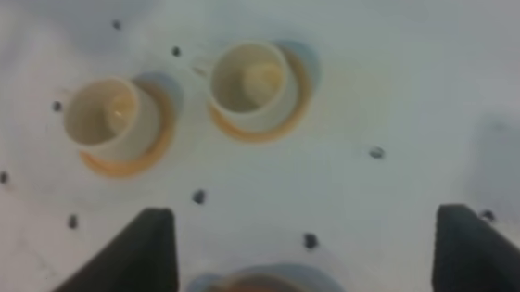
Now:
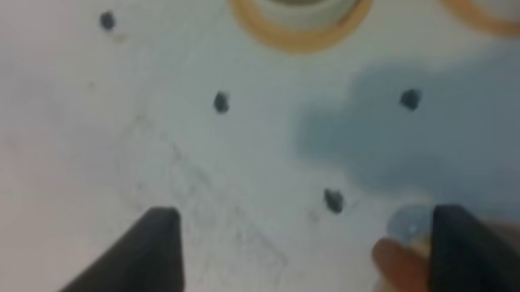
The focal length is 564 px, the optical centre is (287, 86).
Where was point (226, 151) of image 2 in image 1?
[77, 253]
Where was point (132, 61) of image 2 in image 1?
[18, 199]
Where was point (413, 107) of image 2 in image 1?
[201, 202]
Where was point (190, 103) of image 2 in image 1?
[54, 222]
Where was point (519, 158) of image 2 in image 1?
[272, 227]
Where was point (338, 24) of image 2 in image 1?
[149, 152]
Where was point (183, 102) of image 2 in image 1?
[50, 222]
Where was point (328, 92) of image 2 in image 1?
[145, 200]
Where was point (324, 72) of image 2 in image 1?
[143, 187]
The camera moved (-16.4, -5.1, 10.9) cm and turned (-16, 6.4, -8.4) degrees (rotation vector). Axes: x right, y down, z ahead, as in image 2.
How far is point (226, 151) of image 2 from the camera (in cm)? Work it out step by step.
In image 1: (77, 253)
Lens distortion: small
Without the rotation = (77, 253) rotated by (16, -6.4, 8.4) degrees = (-1, 58)
Disparity in x = -1 - 226 = -227 px
Pixels from centre = -1 - 287 = -288 px
Depth = (focal length · move right - pixels from centre · move ahead) / disparity = (564 · (-16.4) - (-288) · 10.9) / (-227) = (-9249.6 - (-3139.2)) / (-227) = -6110.4 / (-227) = 26.9 cm
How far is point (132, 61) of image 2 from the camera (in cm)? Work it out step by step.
In image 1: (18, 199)
Lens distortion: small
Without the rotation = (18, 199) rotated by (16, -6.4, 8.4) degrees = (-65, -5)
Disparity in x = -65 - 132 = -197 px
Pixels from centre = -65 - 287 = -352 px
Depth = (focal length · move right - pixels from centre · move ahead) / disparity = (564 · (-16.4) - (-352) · 10.9) / (-197) = (-9249.6 - (-3836.8)) / (-197) = -5412.8 / (-197) = 27.5 cm
